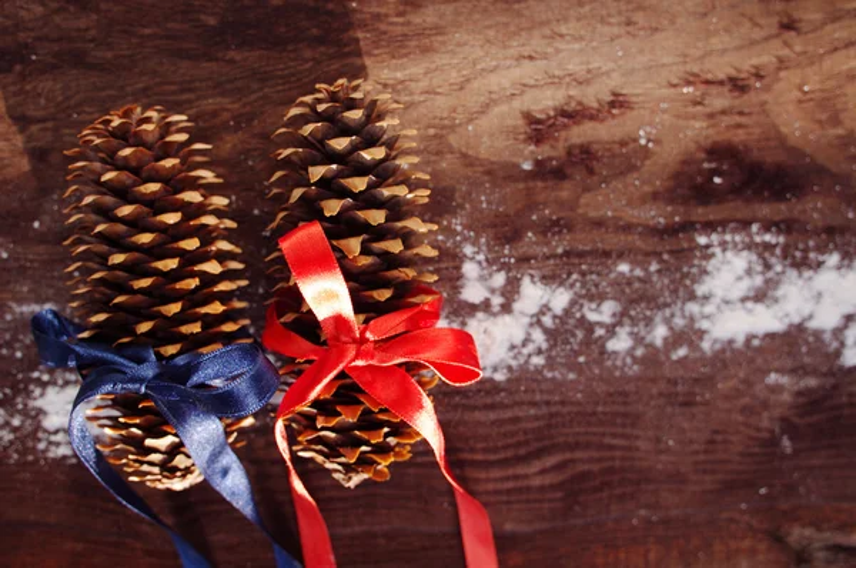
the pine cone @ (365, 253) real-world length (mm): 125
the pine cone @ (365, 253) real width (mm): 51
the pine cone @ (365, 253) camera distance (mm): 331
